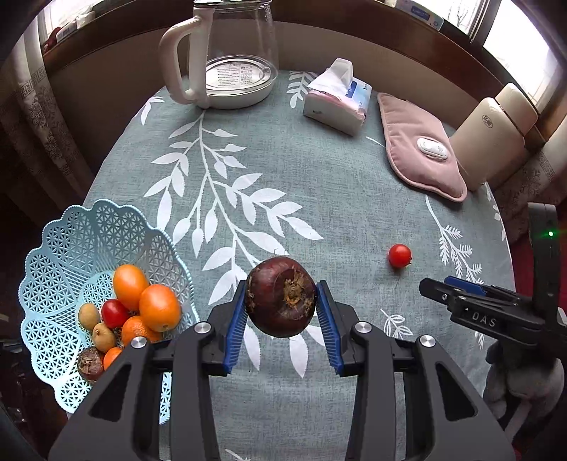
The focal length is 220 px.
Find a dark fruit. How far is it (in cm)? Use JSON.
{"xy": [280, 292], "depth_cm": 10.2}
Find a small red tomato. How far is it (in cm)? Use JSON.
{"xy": [398, 255], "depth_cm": 21.7}
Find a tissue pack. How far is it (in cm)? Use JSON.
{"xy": [337, 100], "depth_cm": 26.8}
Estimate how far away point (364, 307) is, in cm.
21.0
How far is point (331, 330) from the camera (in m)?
0.08
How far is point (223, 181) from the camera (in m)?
0.24
